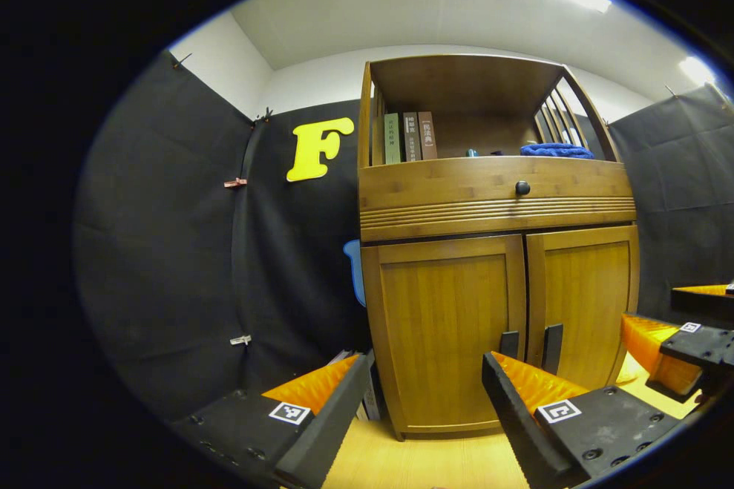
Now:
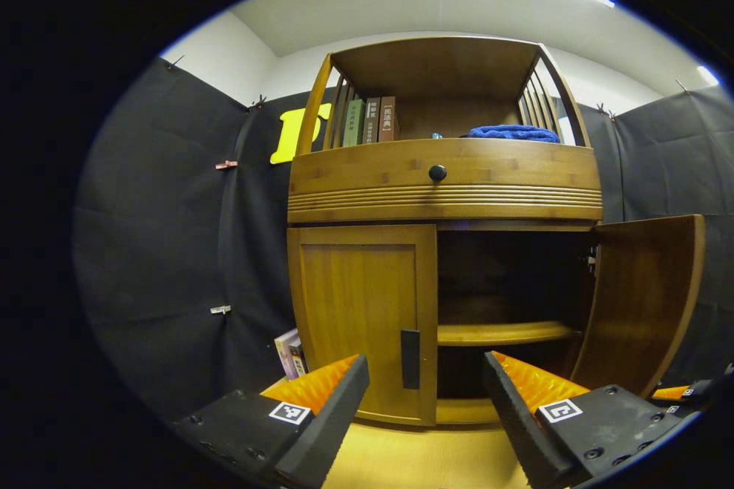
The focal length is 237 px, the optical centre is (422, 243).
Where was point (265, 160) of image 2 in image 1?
[280, 178]
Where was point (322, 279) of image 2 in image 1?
[408, 297]
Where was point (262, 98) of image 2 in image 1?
[268, 111]
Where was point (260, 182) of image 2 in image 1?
[276, 202]
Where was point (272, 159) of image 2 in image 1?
[289, 177]
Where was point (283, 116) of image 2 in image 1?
[296, 131]
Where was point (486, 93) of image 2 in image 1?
[508, 110]
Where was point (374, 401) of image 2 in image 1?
[456, 412]
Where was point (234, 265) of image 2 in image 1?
[251, 291]
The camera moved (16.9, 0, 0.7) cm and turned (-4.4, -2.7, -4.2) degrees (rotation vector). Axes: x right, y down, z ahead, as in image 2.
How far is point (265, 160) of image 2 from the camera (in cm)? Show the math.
Match in image 1: (280, 178)
Lens distortion: too large to triangulate
Depth ≈ 82.6 cm
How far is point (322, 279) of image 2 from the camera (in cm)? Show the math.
Match in image 1: (408, 297)
Lens distortion: too large to triangulate
Depth ≈ 39.9 cm
